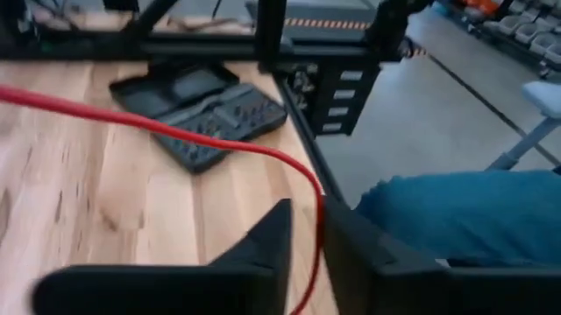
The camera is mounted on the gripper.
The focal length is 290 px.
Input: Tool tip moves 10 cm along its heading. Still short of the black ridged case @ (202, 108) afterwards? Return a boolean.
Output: true
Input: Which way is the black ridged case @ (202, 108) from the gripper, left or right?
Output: Left, judging by the image.
